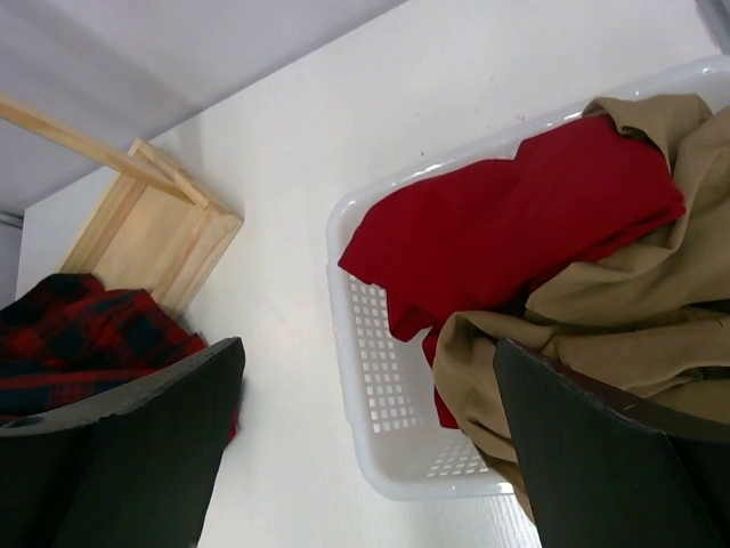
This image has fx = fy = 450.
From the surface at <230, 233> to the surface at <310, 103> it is 21.9 cm.
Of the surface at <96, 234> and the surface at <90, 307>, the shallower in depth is the surface at <90, 307>.
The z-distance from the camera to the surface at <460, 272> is 33.1 cm.
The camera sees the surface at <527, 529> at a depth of 39.2 cm.
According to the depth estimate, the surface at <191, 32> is 56.1 cm from the camera.
